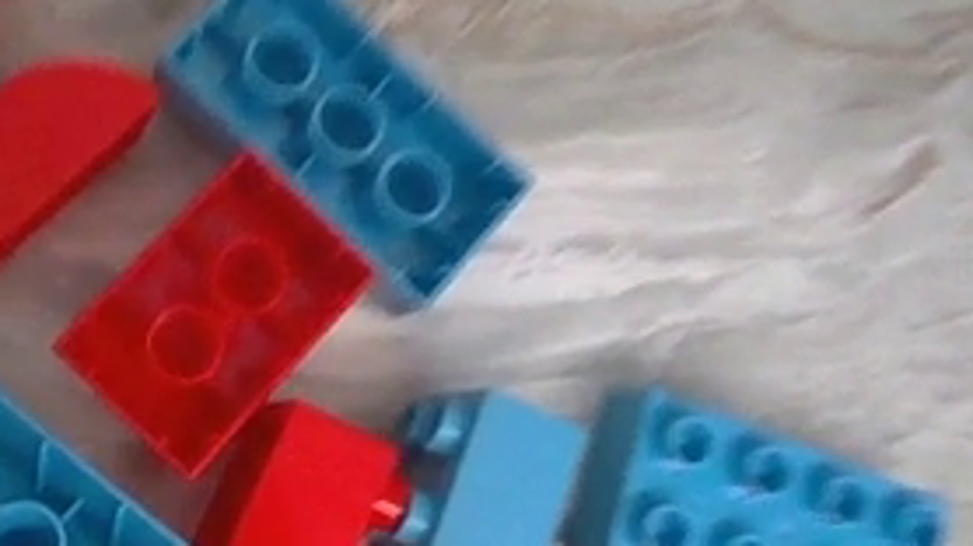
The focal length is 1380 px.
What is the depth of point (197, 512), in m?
0.24
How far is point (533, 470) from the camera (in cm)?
22.7
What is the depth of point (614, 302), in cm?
27.0
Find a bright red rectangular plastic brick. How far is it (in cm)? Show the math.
Position in the image: (243, 285)
Edge pixels: (121, 412), (313, 213)
Size in the image = sqrt((313 - 121)^2 + (412 - 213)^2) = 277 px
True size ≈ 4.6 cm
Depth = focal length * true size / size in the image = 1380 * 4.6 / 277 = 22.9 cm
